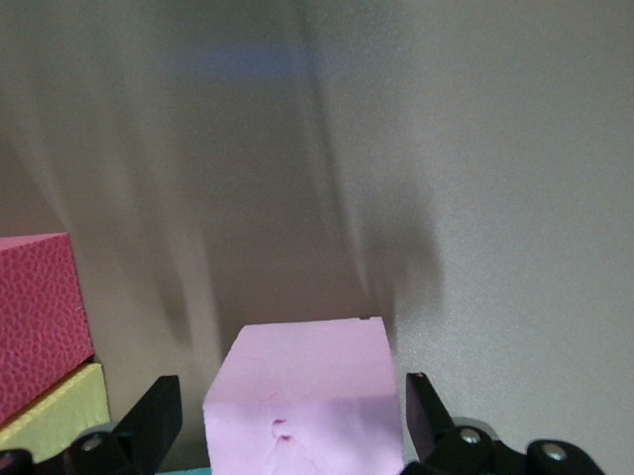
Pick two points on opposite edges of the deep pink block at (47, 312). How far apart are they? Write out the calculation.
Actual span: about 6.4 cm
Endpoints: (47, 235), (47, 389)
Apparent span = 389 - 235 = 154 px
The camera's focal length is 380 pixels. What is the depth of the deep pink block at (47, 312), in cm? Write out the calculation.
Depth = focal length * actual span / apparent span = 380 * 6.4 / 154 = 15.8 cm
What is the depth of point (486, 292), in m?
0.17
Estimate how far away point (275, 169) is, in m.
0.16
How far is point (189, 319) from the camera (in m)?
0.18
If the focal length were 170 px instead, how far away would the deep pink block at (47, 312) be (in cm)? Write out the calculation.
Depth = focal length * actual span / apparent span = 170 * 6.4 / 154 = 7.1 cm
